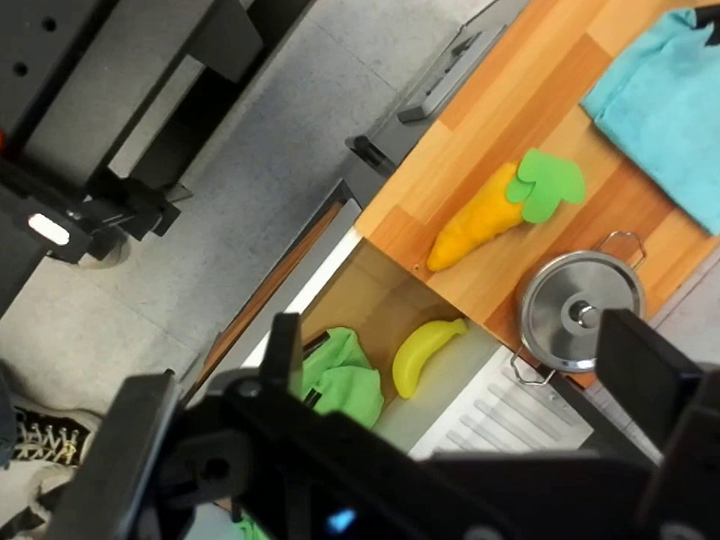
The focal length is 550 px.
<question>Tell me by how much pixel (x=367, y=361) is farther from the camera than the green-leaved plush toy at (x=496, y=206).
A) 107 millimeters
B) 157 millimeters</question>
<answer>B</answer>
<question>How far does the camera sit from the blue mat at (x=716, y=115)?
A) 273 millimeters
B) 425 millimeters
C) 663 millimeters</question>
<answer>B</answer>
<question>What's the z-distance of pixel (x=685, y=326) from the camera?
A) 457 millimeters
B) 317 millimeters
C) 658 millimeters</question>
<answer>A</answer>
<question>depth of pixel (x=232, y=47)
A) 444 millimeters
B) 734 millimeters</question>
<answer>B</answer>
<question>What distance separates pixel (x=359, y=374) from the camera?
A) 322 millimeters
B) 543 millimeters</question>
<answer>B</answer>
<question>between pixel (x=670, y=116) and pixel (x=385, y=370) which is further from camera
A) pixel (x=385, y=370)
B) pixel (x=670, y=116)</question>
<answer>A</answer>
